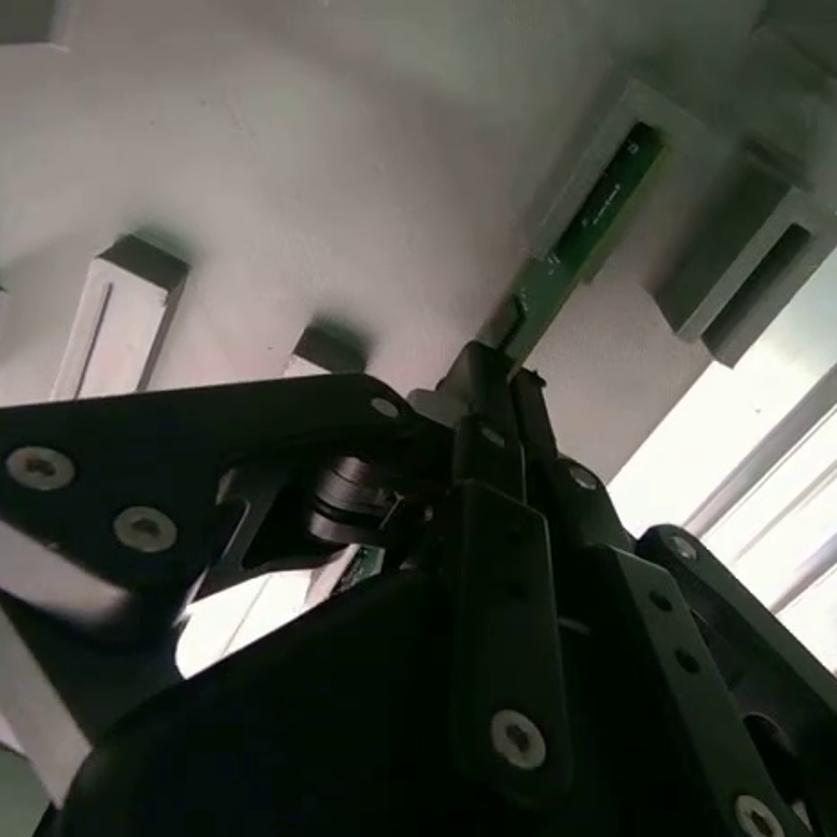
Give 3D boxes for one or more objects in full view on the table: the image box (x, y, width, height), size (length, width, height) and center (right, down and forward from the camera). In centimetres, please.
gray slotted block: [531, 69, 199, 190]; [3.6, 3.1, 2.6]; [4.2, -4.6, 14.3] cm

